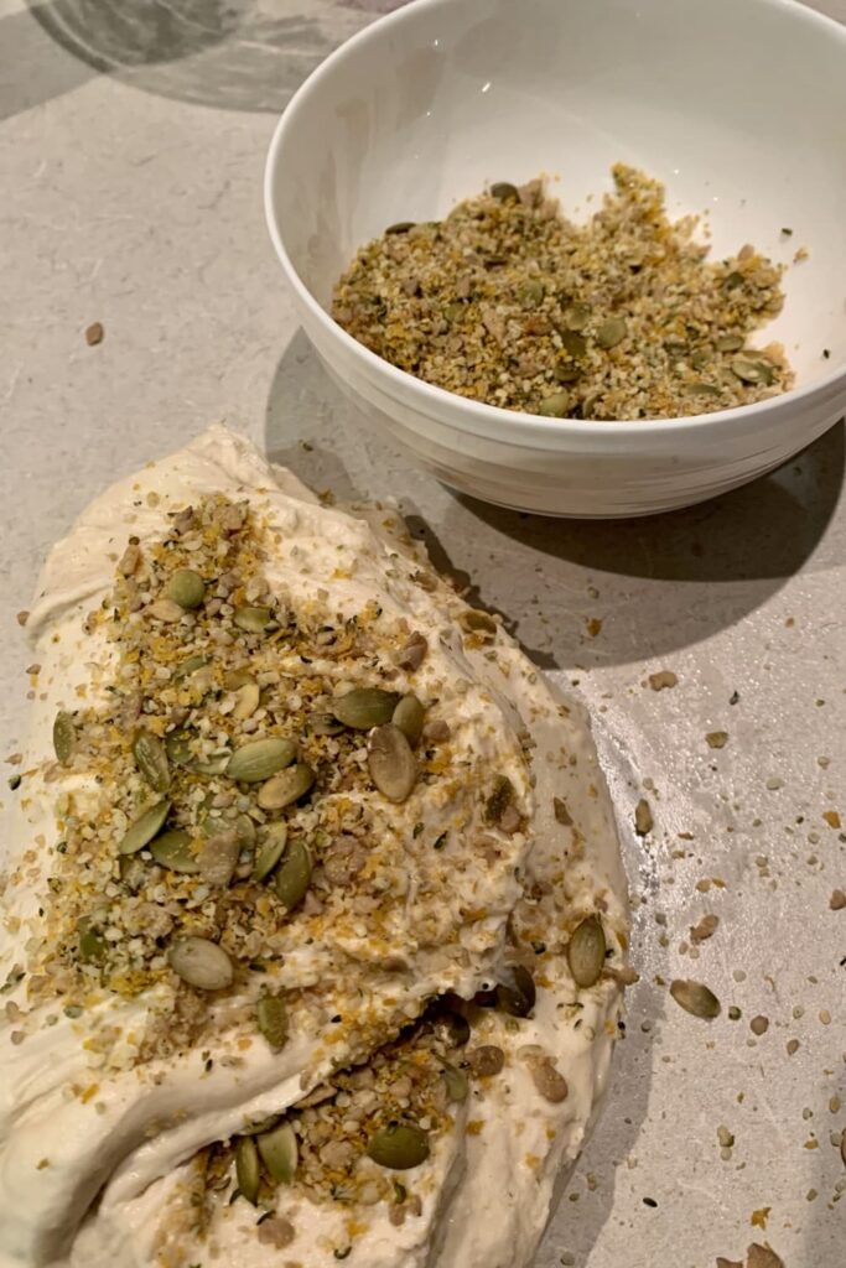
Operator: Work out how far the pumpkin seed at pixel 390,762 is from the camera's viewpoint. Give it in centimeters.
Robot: About 25.7 centimetres
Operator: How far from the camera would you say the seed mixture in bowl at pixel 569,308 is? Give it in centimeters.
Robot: About 31.5 centimetres
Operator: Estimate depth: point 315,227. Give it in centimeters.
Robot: About 32.4 centimetres
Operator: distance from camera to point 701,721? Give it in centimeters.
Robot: About 31.7 centimetres
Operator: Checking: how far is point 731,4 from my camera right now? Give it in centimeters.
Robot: About 32.0 centimetres
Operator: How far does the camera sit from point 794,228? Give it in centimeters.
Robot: About 33.2 centimetres
